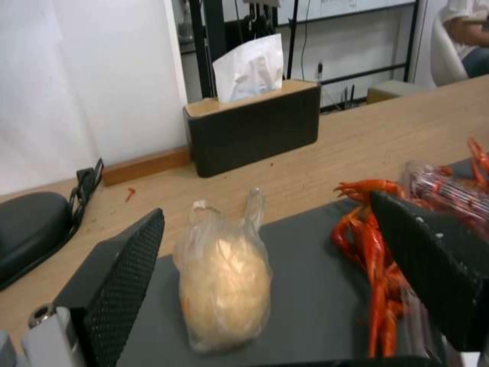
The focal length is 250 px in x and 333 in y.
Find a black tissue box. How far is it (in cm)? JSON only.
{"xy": [252, 125], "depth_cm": 38.4}
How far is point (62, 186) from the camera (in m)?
0.423
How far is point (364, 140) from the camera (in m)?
0.423
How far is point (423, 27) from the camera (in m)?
2.385
